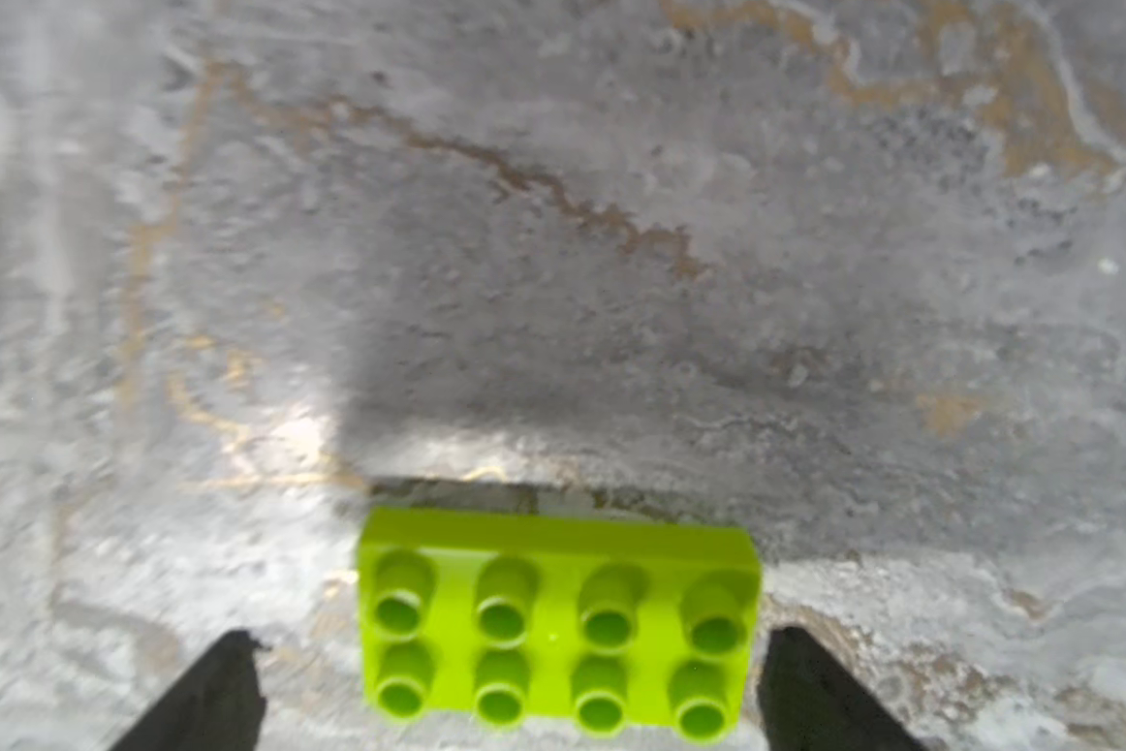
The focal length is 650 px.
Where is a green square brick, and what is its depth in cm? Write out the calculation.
Position in the image: (590, 623)
Endpoints: (359, 611), (750, 637)
Span in pixels = sqrt((750 - 359)**2 + (637 - 611)**2) = 392 px
Real span ~ 5.9 cm
Distance from the camera = focal length * real span / span in pixels = 650 * 5.9 / 392 = 9.8 cm
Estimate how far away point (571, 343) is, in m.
0.100
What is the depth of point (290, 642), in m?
0.121
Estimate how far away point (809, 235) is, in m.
0.093
